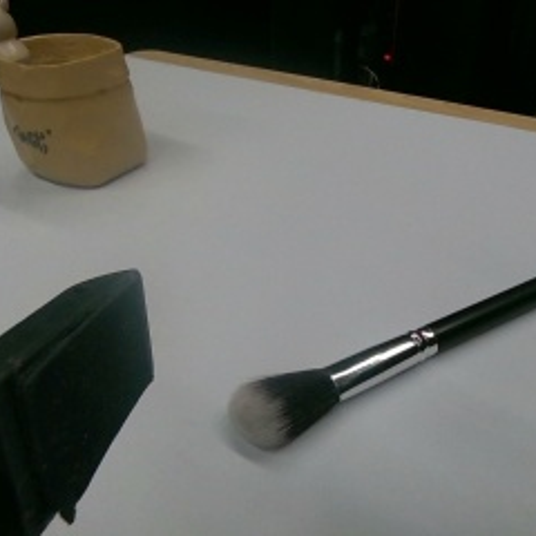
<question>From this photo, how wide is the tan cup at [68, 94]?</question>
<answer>Looks like 7.7 cm.</answer>
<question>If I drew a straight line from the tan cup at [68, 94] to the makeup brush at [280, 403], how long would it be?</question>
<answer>Straight line: 22.9 cm.</answer>
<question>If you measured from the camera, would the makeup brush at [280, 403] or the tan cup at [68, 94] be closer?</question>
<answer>Should be the makeup brush.</answer>
